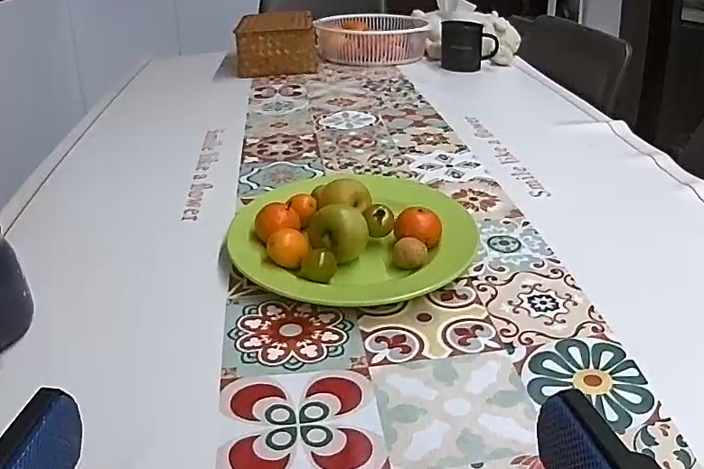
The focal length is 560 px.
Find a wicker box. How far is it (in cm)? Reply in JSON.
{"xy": [272, 43], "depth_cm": 103.3}
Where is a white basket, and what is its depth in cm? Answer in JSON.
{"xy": [393, 39], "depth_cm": 106.7}
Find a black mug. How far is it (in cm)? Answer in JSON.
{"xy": [463, 55], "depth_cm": 103.6}
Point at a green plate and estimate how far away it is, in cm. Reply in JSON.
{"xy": [368, 279], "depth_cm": 44.6}
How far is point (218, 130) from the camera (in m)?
0.80
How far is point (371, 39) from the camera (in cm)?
106.0
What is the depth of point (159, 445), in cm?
31.3
